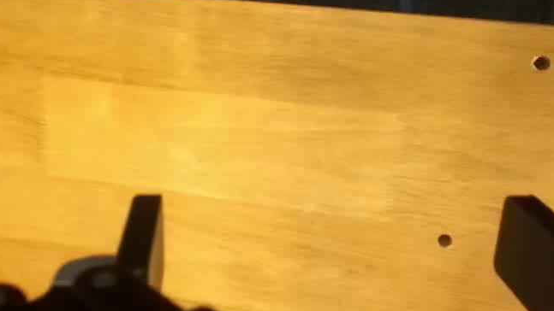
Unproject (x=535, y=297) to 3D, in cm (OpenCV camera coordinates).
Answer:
(5.8, 3.2, 14.9)

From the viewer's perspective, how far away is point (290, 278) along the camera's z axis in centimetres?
47.2

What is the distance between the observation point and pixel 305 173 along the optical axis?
455 mm

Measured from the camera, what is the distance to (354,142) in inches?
17.57

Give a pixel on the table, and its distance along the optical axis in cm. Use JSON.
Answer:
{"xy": [215, 139], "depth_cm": 45.9}

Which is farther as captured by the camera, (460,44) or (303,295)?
(303,295)

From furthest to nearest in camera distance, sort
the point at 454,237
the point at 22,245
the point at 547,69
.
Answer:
the point at 22,245, the point at 454,237, the point at 547,69

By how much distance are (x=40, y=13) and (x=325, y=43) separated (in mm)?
214

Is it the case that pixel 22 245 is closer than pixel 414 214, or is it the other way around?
pixel 414 214

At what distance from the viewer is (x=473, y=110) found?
0.432 metres

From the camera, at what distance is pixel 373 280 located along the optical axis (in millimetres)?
464

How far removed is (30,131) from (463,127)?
12.60 inches

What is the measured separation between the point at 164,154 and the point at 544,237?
1.154 ft

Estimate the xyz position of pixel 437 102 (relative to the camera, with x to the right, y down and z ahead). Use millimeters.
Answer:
(106, -35, 434)

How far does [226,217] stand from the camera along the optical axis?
0.469 m

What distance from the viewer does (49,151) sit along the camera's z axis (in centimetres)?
47.8

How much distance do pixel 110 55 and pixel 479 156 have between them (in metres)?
0.271

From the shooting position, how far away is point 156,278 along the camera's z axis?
0.433 ft
